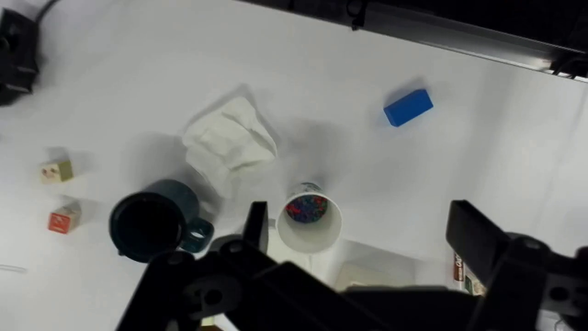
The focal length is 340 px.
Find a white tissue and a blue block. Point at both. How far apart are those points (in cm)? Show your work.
White tissue: at (227, 140), depth ≈ 53.2 cm
Blue block: at (415, 104), depth ≈ 50.0 cm
Offset across the image ≈ 29.0 cm
Depth offset = 53.2 − 50.0 = 3.2 cm
Straight-line distance = √(offset across the image² + depth offset²) = √(29.0² + 3.2²) = 29.2 cm
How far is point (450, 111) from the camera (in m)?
0.527
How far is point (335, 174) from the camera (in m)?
0.547
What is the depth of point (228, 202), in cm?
55.7
